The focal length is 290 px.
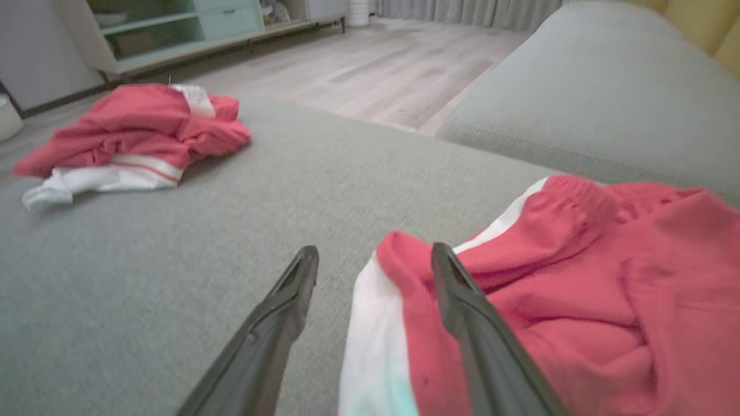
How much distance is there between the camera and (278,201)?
235 millimetres

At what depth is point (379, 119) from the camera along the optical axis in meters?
1.257

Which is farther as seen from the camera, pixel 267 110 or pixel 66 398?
pixel 267 110

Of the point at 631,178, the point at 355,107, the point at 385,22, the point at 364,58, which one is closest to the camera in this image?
the point at 631,178

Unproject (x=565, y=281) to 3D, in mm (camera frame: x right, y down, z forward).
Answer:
(96, 24, 139)

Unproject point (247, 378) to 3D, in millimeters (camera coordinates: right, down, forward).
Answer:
(-26, 31, 60)

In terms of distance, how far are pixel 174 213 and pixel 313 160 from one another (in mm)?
129

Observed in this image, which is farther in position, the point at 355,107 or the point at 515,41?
the point at 515,41

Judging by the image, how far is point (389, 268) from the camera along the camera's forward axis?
13.4cm

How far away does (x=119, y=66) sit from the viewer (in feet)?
4.671

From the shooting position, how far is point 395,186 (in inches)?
9.75

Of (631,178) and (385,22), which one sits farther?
(385,22)

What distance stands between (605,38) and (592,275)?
103.0 cm

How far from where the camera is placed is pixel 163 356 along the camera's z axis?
0.150 meters

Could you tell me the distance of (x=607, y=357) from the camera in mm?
113

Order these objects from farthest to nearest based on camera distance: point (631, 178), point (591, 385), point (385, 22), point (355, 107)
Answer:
point (385, 22), point (355, 107), point (631, 178), point (591, 385)

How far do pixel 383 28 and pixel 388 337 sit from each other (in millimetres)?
3389

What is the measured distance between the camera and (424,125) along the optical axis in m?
1.211

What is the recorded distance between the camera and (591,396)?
0.336ft

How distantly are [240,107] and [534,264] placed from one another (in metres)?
0.429

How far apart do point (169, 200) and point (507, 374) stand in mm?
277

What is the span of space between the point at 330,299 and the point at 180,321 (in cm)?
8.8

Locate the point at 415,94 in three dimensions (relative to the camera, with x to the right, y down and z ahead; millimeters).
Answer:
(232, -712, 1476)
